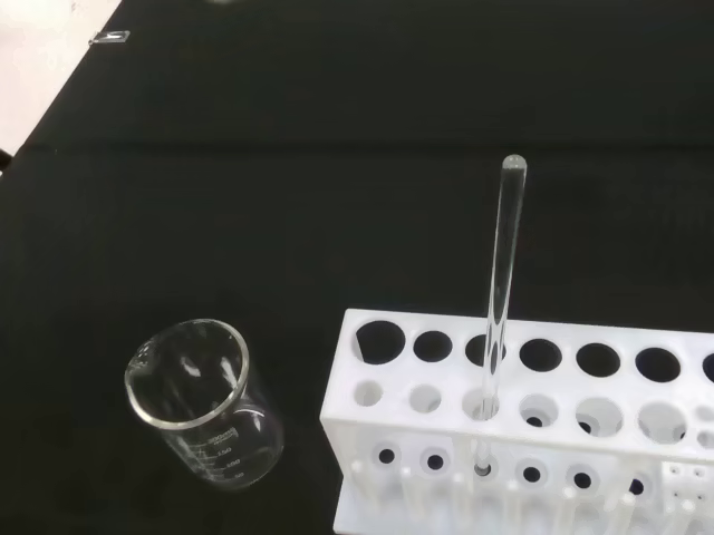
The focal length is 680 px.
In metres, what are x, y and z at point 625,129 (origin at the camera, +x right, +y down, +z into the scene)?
(0.223, -0.117, 0.579)

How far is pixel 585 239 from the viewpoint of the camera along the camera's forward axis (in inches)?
20.23

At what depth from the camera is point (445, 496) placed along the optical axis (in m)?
0.40

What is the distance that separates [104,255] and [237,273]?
0.402 ft

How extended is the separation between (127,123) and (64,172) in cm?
8.0

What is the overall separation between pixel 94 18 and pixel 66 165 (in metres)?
1.96

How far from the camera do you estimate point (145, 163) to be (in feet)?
2.12

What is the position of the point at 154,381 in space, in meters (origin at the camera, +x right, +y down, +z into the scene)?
(-0.120, 0.066, 0.398)

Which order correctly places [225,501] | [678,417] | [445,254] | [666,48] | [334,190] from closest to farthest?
1. [678,417]
2. [225,501]
3. [445,254]
4. [334,190]
5. [666,48]

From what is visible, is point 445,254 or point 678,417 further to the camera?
point 445,254

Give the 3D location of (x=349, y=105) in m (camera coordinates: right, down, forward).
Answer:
(-0.010, -0.157, 0.655)

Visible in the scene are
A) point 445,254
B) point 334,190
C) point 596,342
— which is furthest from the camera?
point 334,190

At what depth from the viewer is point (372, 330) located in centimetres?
39.8

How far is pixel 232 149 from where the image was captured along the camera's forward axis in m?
0.64

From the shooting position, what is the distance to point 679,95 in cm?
59.6

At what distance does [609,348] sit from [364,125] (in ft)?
1.15

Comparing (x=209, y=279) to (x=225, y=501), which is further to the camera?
(x=209, y=279)

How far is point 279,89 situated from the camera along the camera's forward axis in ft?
2.25

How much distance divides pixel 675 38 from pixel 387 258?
14.27 inches

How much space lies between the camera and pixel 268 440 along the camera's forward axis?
1.380 feet

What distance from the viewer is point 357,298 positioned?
0.51 meters

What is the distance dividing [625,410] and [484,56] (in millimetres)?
438

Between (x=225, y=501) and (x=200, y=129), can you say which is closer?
(x=225, y=501)
